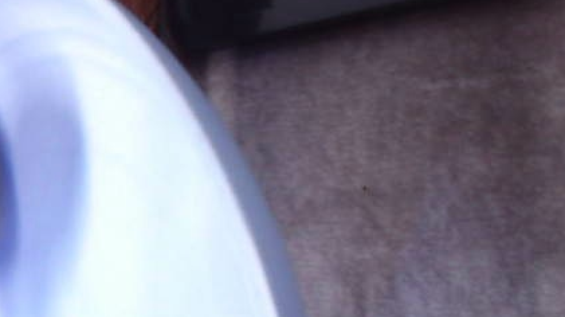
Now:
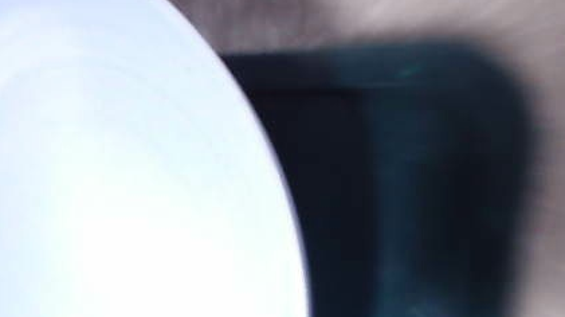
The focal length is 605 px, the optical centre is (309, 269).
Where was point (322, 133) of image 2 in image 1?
out of view
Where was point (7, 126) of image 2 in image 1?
out of view
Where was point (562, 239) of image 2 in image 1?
out of view
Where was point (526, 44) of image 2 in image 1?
out of view
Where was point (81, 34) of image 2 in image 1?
out of view
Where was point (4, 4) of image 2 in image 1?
out of view
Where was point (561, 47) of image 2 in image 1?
out of view
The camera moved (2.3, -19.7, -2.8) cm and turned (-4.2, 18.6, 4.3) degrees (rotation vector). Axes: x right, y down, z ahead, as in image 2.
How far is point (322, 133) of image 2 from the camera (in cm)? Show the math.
In image 1: out of view, so can't triangulate
Estimated depth: about 17.3 cm
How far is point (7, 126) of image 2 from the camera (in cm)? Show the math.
In image 1: out of view, so can't triangulate
Estimated depth: about 21.7 cm
